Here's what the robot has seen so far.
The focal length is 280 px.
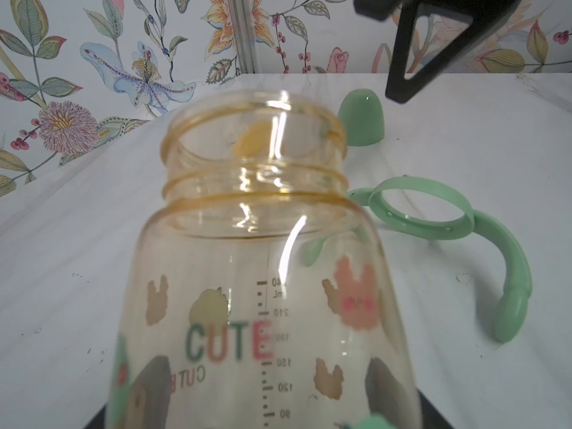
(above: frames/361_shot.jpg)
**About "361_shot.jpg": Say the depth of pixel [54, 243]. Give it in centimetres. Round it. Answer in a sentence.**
Pixel [54, 243] appears at a camera distance of 27 cm.

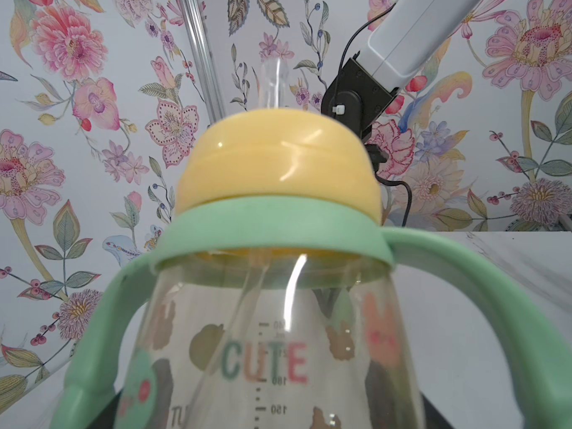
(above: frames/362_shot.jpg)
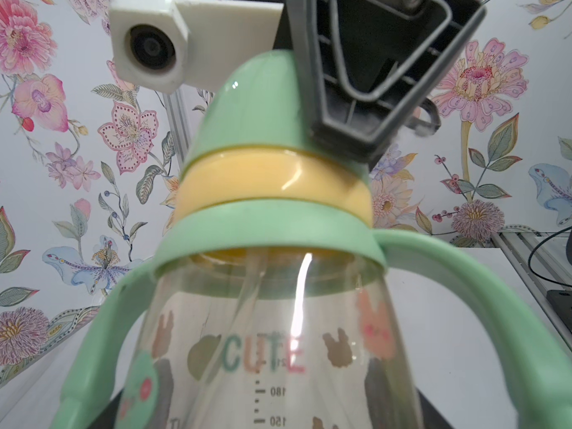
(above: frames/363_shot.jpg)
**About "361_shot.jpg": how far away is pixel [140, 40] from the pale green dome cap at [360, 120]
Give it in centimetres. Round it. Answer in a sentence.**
Taking depth into account, the pale green dome cap at [360, 120] and pixel [140, 40] are 48 cm apart.

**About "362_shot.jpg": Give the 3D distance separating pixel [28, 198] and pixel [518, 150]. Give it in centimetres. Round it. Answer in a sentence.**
Pixel [518, 150] lies at a distance from pixel [28, 198] of about 86 cm.

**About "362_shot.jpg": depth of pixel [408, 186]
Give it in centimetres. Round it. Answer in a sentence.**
Looking through the camera, pixel [408, 186] is about 62 cm away.

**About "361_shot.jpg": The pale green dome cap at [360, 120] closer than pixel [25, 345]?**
No

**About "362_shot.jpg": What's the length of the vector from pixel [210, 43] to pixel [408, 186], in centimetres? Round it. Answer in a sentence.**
The Euclidean distance from pixel [210, 43] to pixel [408, 186] measures 61 cm.

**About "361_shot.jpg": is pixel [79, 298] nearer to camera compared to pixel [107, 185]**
Yes

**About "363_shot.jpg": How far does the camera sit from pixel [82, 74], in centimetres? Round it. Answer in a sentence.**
The scene depth at pixel [82, 74] is 56 cm.

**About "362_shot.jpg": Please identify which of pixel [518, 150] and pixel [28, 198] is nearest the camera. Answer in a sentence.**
In the depth comparison of pixel [518, 150] and pixel [28, 198], the closer one is pixel [28, 198].

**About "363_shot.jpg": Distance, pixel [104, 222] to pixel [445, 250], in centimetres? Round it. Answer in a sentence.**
Measured in 3D, the distance from pixel [104, 222] to pixel [445, 250] is 69 cm.

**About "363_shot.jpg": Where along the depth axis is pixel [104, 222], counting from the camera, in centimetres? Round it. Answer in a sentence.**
The distance from the camera to pixel [104, 222] is 60 cm.

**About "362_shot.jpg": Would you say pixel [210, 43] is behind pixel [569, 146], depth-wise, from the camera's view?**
Yes

